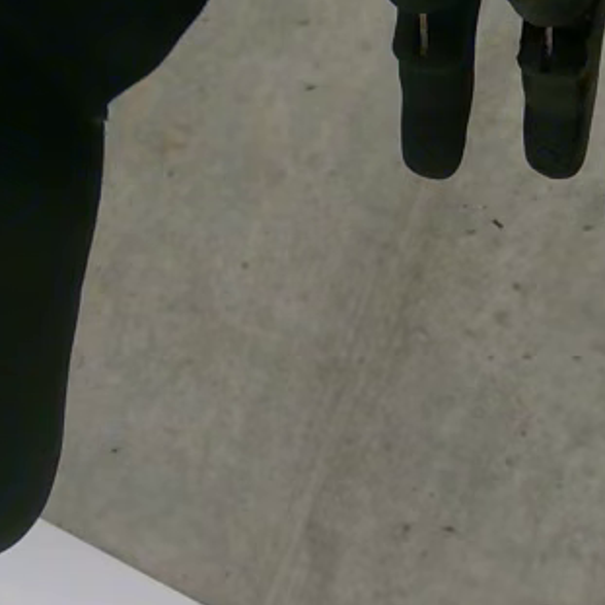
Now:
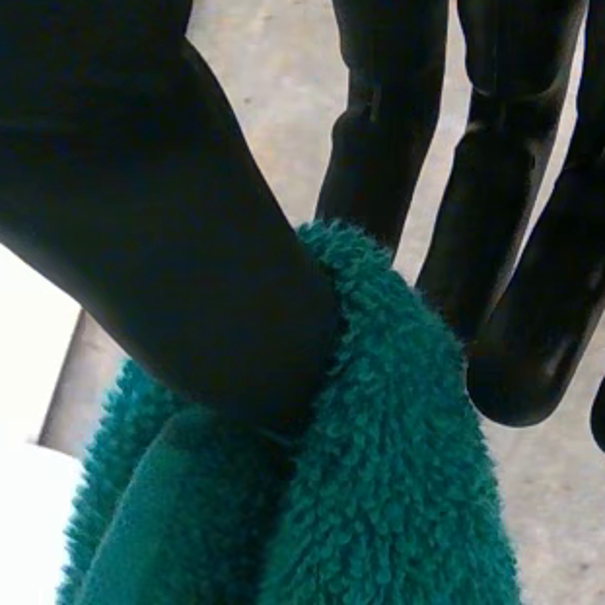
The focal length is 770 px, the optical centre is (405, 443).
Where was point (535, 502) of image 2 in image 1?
[356, 463]
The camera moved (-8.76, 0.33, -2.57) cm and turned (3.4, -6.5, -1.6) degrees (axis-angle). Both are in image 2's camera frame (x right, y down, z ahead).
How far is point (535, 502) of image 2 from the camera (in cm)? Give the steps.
Same point in image 1: (356, 463)
Lens distortion: small
Corrected for the turn = (356, 463) rotated by (-3.4, 6.5, 1.6) degrees = (442, 509)
Shift in x = 442 − 535 = -93 px
Pixels from centre = 442 − 405 = 37 px
Depth = (focal length × move right − pixels from centre × move ahead) / shift = (770 × (-8.76) − 37 × (-2.57)) / (-93) = (-6745.2 − (-95.09)) / (-93) = -6650.11 / (-93) = 71.5 cm
